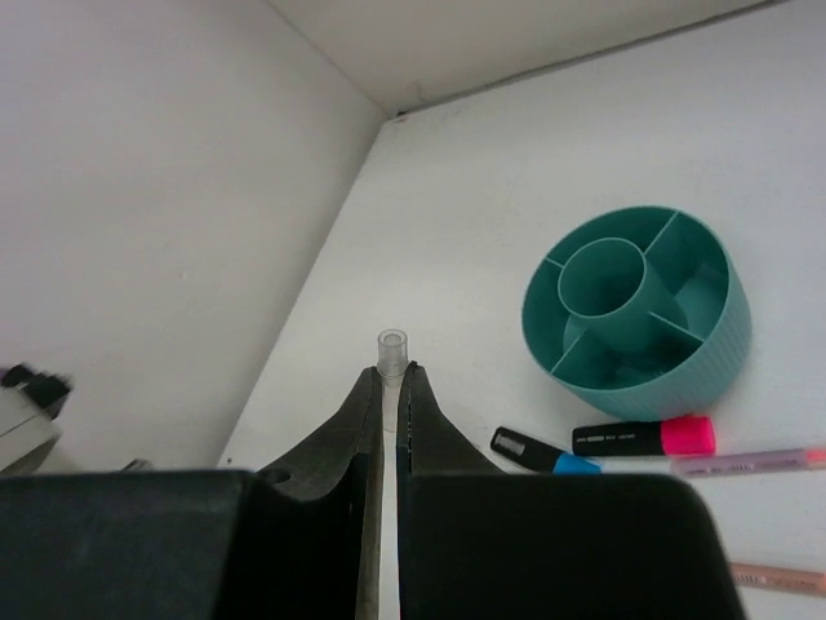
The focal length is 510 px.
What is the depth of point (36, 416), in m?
0.17
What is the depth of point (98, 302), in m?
0.70
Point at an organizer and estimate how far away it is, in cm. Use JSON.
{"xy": [704, 367], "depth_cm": 31.6}
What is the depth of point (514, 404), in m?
0.49
